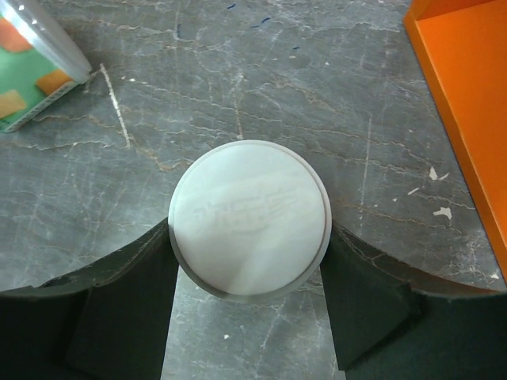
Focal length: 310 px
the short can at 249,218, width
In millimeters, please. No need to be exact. 65
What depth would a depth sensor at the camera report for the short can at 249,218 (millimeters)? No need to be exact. 121
